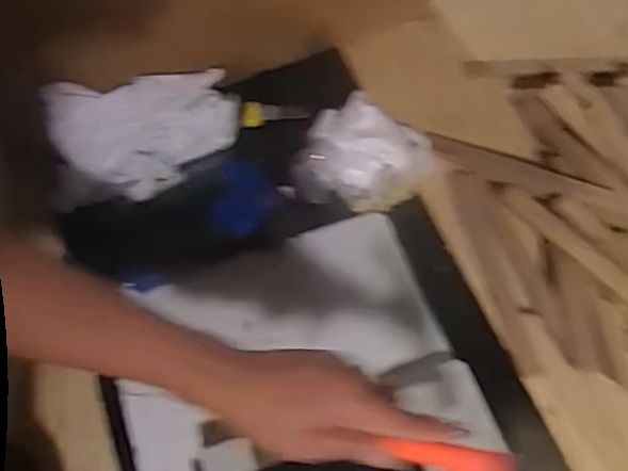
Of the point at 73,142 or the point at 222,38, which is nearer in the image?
the point at 73,142

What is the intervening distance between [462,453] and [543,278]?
1.130 feet

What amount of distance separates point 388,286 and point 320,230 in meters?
0.090

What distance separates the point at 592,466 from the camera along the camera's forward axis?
59.4cm

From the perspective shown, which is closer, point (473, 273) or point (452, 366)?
point (452, 366)

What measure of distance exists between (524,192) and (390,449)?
0.377 metres

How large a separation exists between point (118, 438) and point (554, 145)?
54.2cm

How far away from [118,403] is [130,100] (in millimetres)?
295

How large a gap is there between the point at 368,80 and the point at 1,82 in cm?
42.2

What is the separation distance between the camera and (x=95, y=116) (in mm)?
644

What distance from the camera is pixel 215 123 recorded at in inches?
27.53

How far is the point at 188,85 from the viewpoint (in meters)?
0.685

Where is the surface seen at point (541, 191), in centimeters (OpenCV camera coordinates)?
(23.3, -4.5, 67.0)

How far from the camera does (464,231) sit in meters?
0.706

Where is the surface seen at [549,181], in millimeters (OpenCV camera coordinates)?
(241, -55, 669)

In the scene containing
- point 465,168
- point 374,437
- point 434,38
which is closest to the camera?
point 374,437

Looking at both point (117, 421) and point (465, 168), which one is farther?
point (465, 168)

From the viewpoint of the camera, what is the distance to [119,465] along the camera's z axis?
585 mm

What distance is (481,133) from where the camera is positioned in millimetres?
786

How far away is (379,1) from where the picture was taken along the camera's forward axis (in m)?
0.757

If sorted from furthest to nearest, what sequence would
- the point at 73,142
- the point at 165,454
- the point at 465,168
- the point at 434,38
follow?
the point at 434,38, the point at 465,168, the point at 73,142, the point at 165,454

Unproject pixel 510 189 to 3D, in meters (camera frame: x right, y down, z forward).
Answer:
(0.205, -0.048, 0.683)

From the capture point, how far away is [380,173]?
0.681 m
